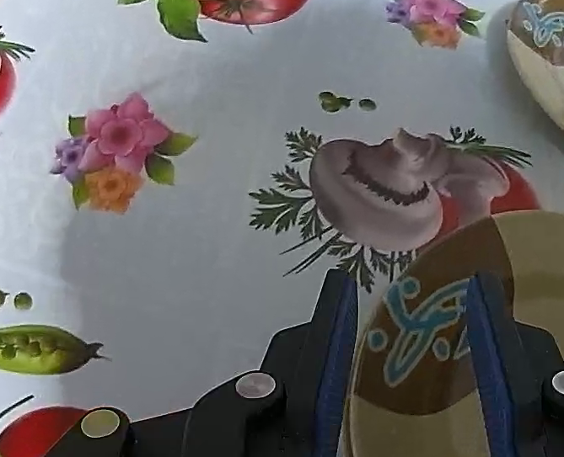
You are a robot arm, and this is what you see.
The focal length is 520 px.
Using depth, how far is the surface at (523,278) from the surface at (249,247)? (in cm) No need to be exact. Leave out the unit.
Answer: 10
In this picture, how far from the camera is the surface at (523,278)? (in cm) No need to be exact. Leave out the unit.
Answer: 17
Check whether the surface at (213,342) lies at a greater depth than the surface at (393,191). (Y/N)
Answer: N
Does the camera see the surface at (199,346) at a greater distance than the surface at (374,447)? (Y/N)
Answer: Y
Which is nearer to the camera, would you say: the surface at (249,247) or the surface at (21,3)?
Answer: surface at (249,247)
